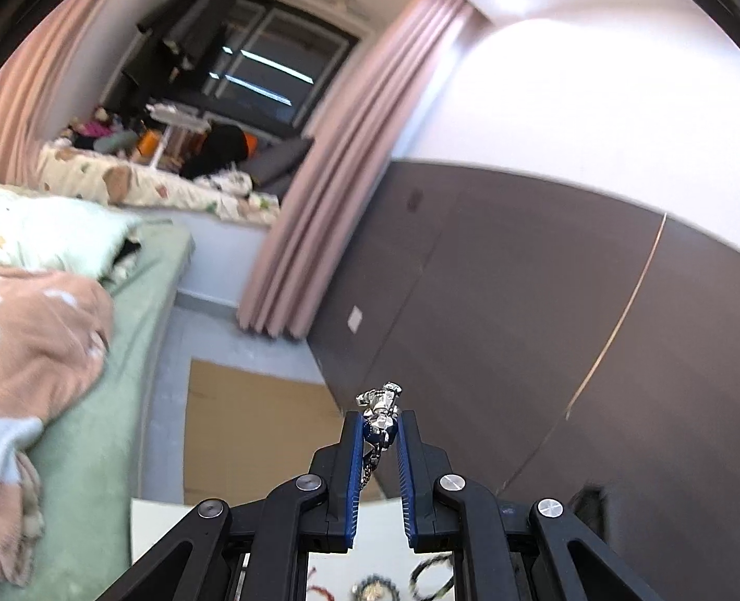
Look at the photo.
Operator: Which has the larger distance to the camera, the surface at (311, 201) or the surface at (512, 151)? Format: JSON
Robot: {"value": "surface at (311, 201)"}
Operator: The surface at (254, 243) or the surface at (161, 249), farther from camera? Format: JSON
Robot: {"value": "surface at (254, 243)"}
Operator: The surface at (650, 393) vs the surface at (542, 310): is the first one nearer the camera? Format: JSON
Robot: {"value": true}
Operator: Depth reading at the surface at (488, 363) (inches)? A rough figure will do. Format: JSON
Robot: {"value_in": 34}
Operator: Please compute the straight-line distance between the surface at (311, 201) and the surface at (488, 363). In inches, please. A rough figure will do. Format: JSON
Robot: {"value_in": 44}
